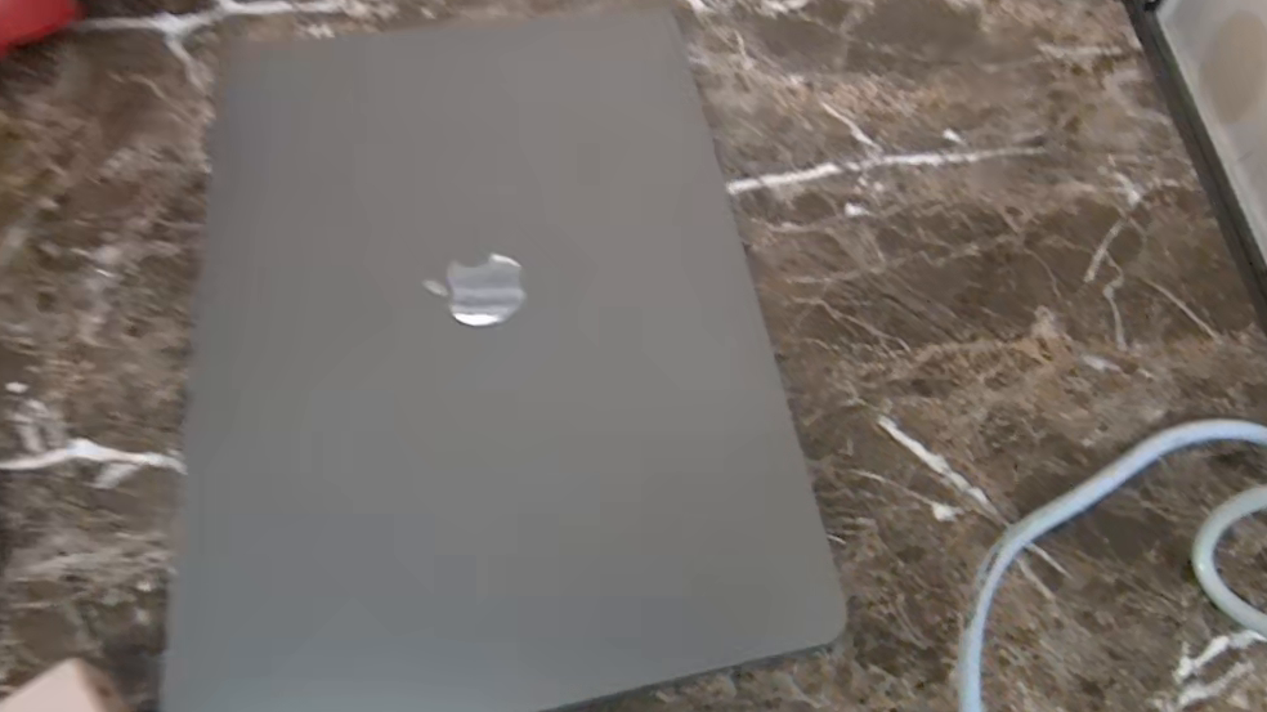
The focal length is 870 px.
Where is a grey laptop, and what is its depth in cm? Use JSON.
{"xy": [478, 411], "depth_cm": 31.5}
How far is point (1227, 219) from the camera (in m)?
0.461
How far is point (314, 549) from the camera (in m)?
0.285
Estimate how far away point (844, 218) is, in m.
0.394
